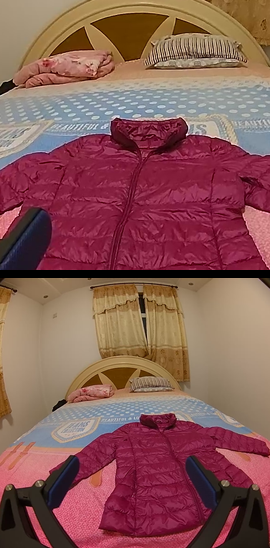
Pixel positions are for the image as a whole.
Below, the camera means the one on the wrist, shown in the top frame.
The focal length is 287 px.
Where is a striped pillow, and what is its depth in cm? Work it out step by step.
Location: (194, 51)
Edges: (149, 52), (241, 48)
Apparent size = sqrt((241 - 149)**2 + (52 - 48)**2) = 92 px
Real size ~ 57.7 cm
Depth = focal length * real size / apparent size = 287 * 57.7 / 92 = 180.0 cm
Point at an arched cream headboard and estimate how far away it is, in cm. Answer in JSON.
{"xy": [143, 11], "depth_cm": 190.0}
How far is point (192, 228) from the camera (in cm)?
41.9
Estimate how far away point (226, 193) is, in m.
0.487
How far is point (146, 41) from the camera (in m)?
1.977
